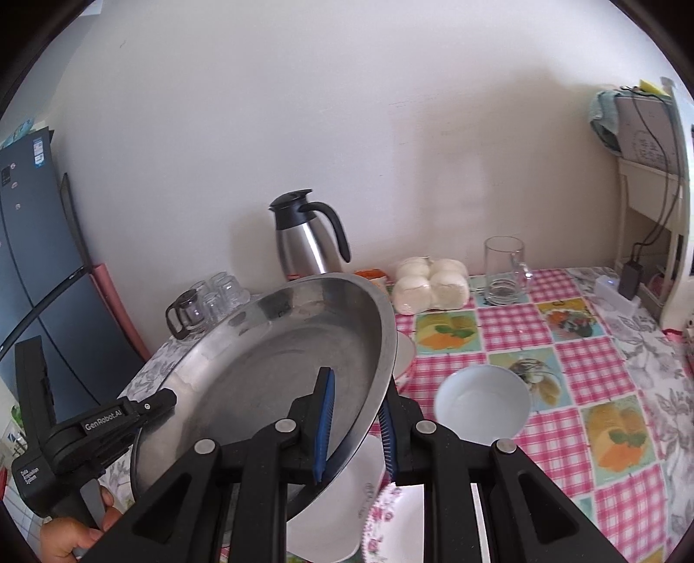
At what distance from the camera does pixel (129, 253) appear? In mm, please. roughly 924 mm
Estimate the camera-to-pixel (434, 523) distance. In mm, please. roughly 42 mm
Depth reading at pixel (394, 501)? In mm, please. roughly 223 mm
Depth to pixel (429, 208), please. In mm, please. roughly 562 mm
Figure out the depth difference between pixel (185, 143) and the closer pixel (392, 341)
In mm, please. roughly 469 mm
